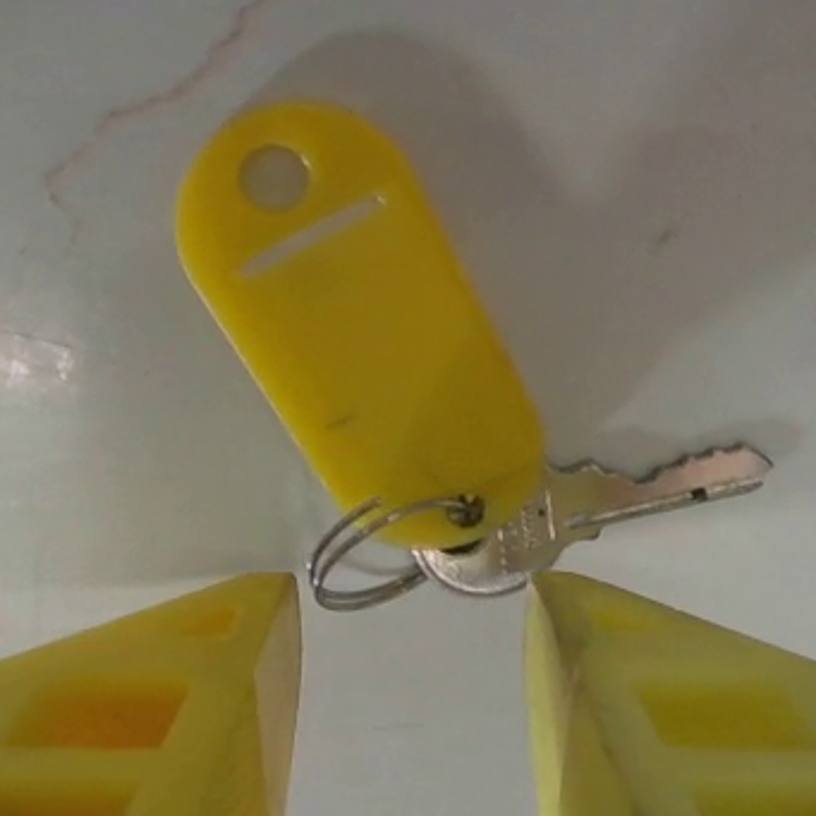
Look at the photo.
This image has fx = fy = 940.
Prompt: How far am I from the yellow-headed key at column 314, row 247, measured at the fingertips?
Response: 1.6 inches

